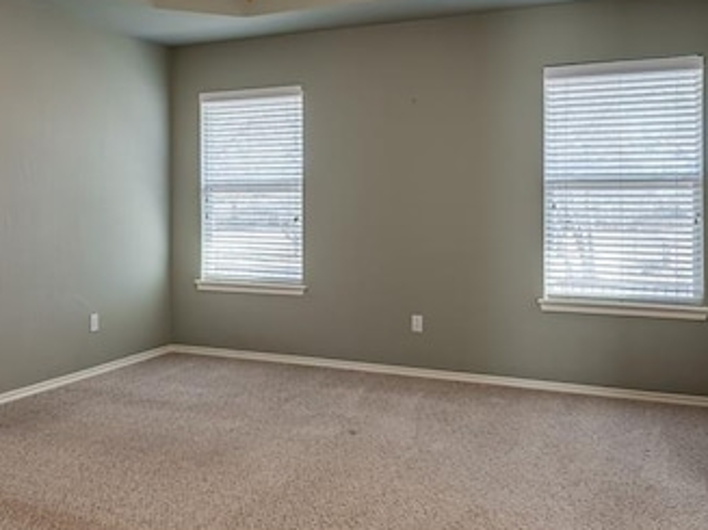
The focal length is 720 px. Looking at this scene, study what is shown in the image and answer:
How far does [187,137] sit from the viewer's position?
5813mm

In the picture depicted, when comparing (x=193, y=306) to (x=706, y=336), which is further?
(x=193, y=306)

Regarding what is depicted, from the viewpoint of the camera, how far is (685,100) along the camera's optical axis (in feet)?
14.6

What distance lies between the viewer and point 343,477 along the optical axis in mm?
3276

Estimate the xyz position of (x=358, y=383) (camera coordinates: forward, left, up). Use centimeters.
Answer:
(494, -2, -80)

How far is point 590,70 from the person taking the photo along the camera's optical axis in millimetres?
4616

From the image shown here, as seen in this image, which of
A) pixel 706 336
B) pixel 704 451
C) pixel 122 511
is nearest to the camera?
pixel 122 511

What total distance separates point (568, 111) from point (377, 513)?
117 inches

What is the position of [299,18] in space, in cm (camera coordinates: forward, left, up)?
(493, 39, 173)

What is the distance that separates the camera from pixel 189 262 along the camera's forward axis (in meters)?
5.90

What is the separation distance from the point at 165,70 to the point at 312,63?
1315 mm

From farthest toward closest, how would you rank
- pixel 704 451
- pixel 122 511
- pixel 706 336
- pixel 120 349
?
1. pixel 120 349
2. pixel 706 336
3. pixel 704 451
4. pixel 122 511

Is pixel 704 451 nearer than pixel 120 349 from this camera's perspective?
Yes

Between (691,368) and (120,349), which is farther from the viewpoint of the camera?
(120,349)

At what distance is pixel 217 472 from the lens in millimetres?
3298

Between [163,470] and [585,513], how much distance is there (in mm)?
1818

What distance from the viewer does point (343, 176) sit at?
530 cm

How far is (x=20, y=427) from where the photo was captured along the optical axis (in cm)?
392

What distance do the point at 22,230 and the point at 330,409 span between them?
2265 millimetres

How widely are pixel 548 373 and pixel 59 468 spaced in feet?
10.0

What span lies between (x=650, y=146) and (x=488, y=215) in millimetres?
1083

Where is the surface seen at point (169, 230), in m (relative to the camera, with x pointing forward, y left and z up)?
(5.92, 1.54, 0.30)

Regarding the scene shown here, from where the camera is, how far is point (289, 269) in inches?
219
